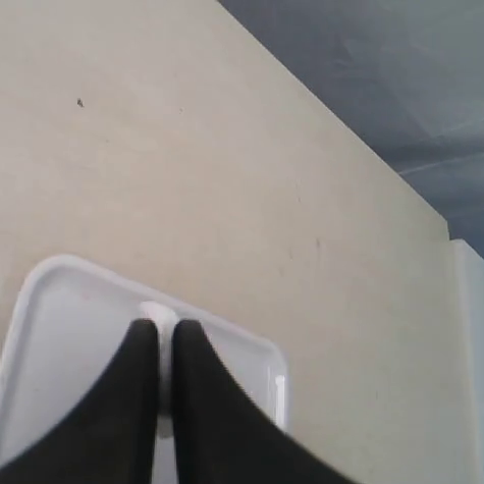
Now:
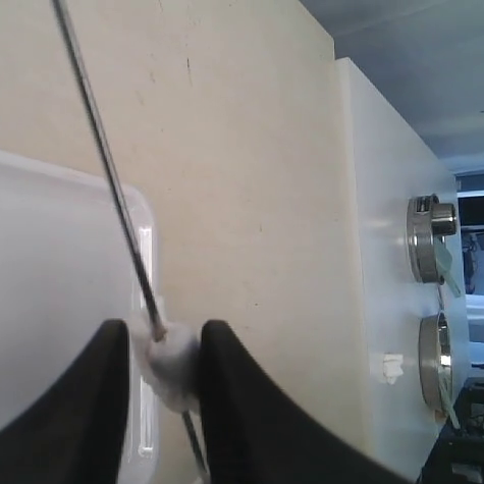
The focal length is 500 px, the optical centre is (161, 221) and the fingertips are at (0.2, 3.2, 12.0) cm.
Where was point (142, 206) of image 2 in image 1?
[278, 358]
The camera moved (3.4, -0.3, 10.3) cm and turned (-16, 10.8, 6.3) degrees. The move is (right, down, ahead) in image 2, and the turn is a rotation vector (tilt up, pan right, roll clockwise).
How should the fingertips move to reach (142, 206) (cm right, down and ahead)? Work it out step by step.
Same point in image 1: (278, 358)
Lens distortion: small
Corrected for the turn = (278, 358) rotated by (16, -10.8, -6.3) degrees = (185, 206)
Disparity in x = 185 - 142 = 43 px
Pixels from centre = 185 - 161 = 24 px
Depth = (focal length * move right - pixels from centre * move ahead) / disparity = (500 * 3.4 - 24 * 10.3) / 43 = (1700 - 247.2) / 43 = 1452.8 / 43 = 33.8 cm
Right of the camera = (x - centre x) * depth / focal length = (142 - 161) * 33.8 / 500 = -1.3 cm
Down from the camera = (y - centre y) * depth / focal length = (206 - 221) * 33.8 / 500 = -1.0 cm
From the fingertips = (right, down, depth) - fingertips = (-1.3, -1.0, 33.8) - (0.2, 3.2, 12.0) = (-1.5, -4.2, 21.8) cm
Is that point where the fingertips would close? no
